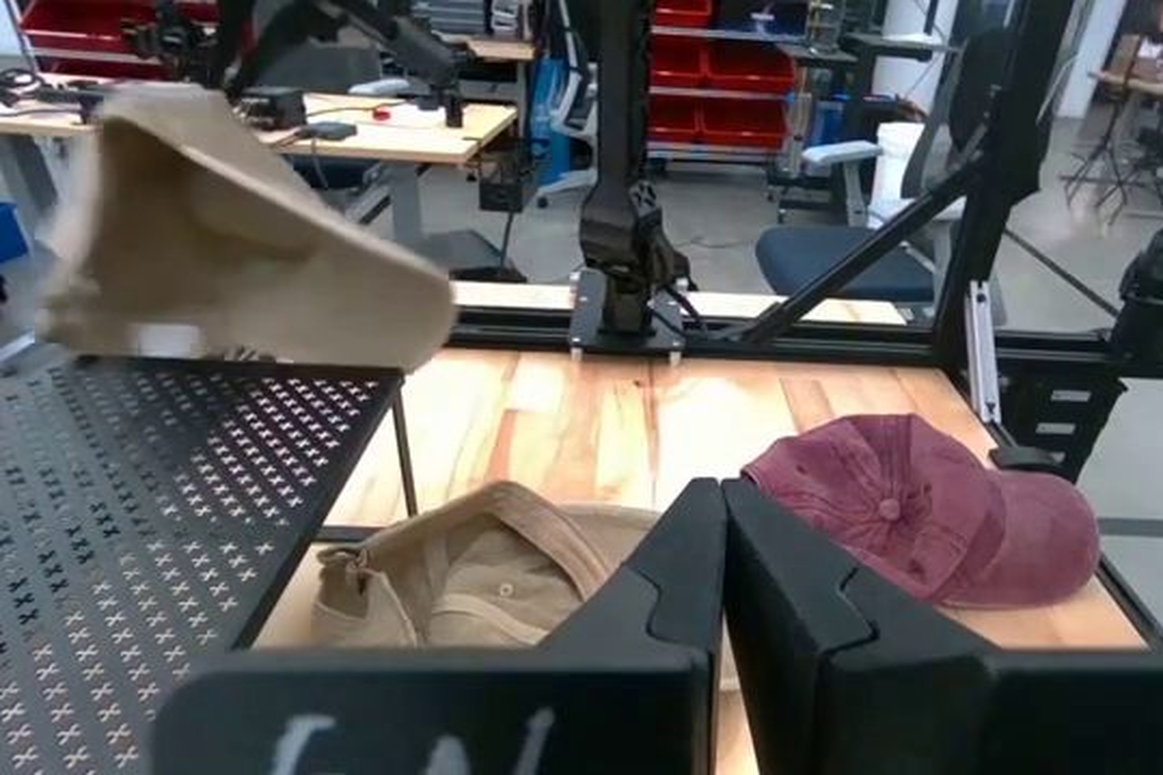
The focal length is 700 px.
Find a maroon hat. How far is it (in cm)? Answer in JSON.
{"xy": [980, 536], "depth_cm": 47.5}
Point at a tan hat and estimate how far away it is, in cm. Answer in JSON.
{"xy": [475, 573], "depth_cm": 45.7}
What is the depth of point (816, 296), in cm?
77.2
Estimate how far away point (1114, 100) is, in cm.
432.2
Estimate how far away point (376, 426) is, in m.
0.410
